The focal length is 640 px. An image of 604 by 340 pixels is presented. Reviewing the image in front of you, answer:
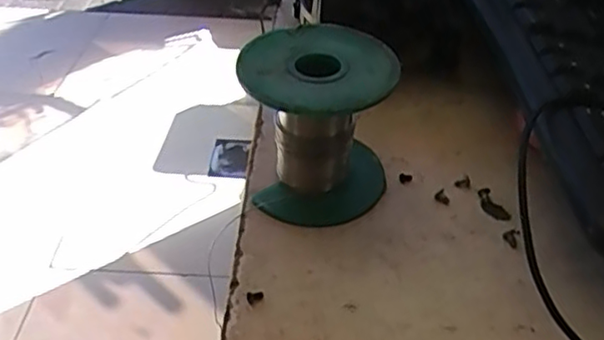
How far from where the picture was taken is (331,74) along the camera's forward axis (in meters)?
0.262

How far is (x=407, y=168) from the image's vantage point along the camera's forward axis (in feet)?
1.033

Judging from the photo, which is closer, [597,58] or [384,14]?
[597,58]

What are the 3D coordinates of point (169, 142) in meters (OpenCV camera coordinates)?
(-0.281, -0.059, 1.353)

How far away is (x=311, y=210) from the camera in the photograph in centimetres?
29.3

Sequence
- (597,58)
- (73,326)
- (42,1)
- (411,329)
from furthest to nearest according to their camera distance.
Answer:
(42,1)
(73,326)
(597,58)
(411,329)

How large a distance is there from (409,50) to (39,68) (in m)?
1.389

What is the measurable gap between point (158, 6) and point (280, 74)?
66.27 inches

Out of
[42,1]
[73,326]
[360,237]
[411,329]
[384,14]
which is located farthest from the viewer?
[42,1]

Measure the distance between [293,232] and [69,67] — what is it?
1400 millimetres

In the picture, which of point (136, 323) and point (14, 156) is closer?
point (136, 323)

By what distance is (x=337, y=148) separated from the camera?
28.6cm

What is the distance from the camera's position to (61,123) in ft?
4.530

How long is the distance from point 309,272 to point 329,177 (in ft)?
0.161

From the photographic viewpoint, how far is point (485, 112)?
348 mm

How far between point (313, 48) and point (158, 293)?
95.0 centimetres

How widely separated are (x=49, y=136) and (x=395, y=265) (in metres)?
1.240

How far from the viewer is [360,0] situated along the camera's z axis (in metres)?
0.354

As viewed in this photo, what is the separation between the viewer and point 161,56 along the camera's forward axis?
161.5 centimetres

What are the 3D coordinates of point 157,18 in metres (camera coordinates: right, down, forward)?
(-0.405, -0.423, 1.778)

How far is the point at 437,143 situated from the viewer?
1.093 ft

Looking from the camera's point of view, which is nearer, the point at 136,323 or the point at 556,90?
the point at 556,90

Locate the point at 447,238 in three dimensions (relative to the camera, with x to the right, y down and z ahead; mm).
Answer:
(65, 31, 285)
